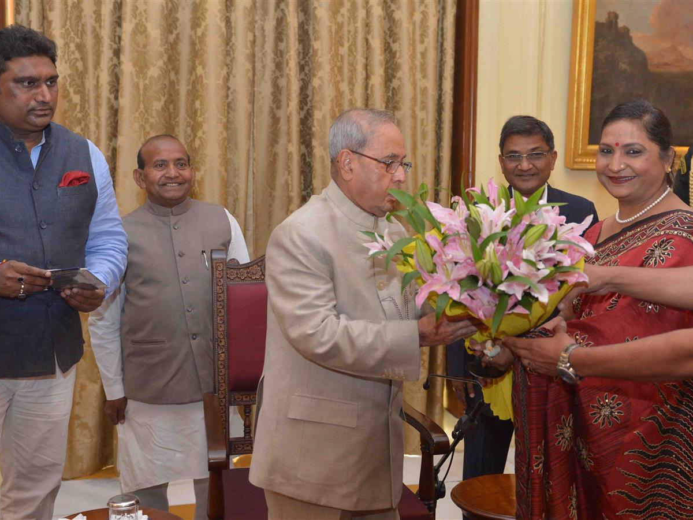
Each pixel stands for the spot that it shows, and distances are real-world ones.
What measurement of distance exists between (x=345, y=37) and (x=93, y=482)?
3.33 metres

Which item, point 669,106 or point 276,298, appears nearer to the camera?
point 276,298

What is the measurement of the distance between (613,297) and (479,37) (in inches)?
125

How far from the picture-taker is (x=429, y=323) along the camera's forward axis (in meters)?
2.22

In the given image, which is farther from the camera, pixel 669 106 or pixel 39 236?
pixel 669 106

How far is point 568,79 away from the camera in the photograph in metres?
5.26

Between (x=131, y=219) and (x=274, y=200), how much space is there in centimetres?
149

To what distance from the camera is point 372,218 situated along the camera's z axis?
2423mm

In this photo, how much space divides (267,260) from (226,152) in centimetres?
260

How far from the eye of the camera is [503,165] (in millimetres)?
3794

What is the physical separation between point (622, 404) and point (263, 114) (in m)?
3.27

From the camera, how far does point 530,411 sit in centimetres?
248

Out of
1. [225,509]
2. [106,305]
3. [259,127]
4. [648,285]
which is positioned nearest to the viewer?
[648,285]

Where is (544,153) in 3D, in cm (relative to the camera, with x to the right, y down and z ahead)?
(101, -54, 374)

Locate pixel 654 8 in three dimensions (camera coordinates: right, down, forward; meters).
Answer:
(2.14, -1.74, 5.11)

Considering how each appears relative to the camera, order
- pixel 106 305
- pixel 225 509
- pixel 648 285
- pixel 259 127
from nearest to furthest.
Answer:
pixel 648 285 → pixel 225 509 → pixel 106 305 → pixel 259 127

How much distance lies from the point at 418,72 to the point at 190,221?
7.08 ft

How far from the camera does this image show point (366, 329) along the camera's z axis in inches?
86.3

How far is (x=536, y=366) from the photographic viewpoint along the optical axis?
2249mm

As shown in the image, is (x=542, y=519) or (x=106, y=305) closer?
(x=542, y=519)

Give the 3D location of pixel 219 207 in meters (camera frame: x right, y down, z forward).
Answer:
(-0.67, -0.28, 3.87)

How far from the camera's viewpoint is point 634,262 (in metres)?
2.39

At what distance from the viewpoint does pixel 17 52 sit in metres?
2.88
